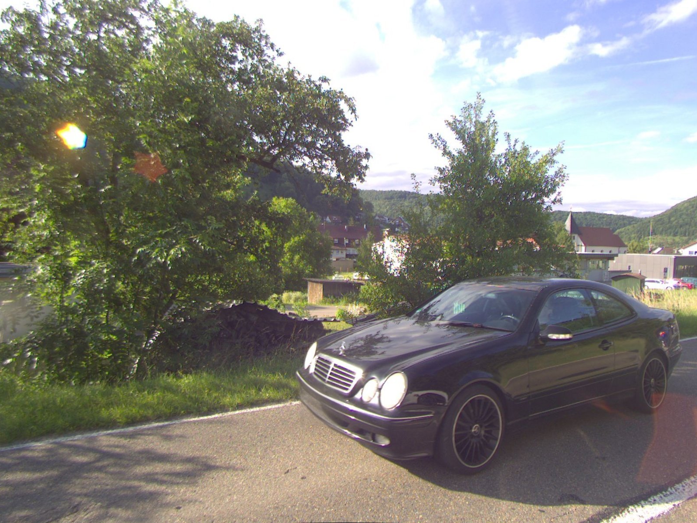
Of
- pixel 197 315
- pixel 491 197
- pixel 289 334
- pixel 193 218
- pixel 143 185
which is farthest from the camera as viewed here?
pixel 491 197

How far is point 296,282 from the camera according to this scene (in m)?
37.3

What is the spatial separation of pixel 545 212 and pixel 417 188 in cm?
323

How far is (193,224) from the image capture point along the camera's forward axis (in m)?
6.02

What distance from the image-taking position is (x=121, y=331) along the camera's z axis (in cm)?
578

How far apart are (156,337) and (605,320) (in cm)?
633

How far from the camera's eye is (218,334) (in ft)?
23.0

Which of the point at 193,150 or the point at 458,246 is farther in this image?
the point at 458,246

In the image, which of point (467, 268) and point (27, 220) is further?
point (467, 268)

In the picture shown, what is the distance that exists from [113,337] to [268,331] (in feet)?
8.73

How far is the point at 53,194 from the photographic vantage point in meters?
5.82

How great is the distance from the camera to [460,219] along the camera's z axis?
9631 mm

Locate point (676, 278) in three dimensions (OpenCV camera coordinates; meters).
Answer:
(46.22, 2.35, 60.26)

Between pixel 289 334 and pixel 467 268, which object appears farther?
pixel 467 268

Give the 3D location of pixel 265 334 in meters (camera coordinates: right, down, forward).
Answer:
(-1.59, 1.35, 8.18)

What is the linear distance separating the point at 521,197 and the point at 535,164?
107 cm

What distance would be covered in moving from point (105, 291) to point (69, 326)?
0.78 metres

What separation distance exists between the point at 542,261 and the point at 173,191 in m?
8.74

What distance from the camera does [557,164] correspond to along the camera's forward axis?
8.56m

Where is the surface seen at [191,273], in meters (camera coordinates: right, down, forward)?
(-3.67, 0.26, 10.05)

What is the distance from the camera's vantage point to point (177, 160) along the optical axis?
18.3 ft

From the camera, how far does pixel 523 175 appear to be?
8.66m

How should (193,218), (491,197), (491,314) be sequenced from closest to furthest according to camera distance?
(491,314)
(193,218)
(491,197)
